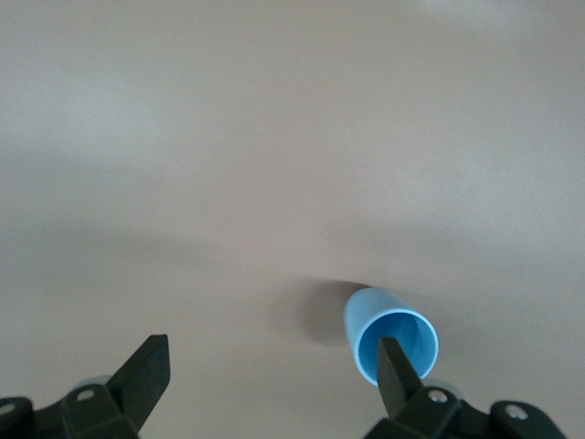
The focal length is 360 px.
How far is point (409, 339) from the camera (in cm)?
36.1
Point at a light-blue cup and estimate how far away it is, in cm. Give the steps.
Pixel: (377, 315)
Opposite edges: (349, 339), (433, 326)
Apparent size = sqrt((433 - 349)^2 + (339 - 326)^2) = 85 px
True size ≈ 7.4 cm
Distance = focal length * true size / apparent size = 360 * 7.4 / 85 = 31.3 cm
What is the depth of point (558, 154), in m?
0.40
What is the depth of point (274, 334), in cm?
41.3
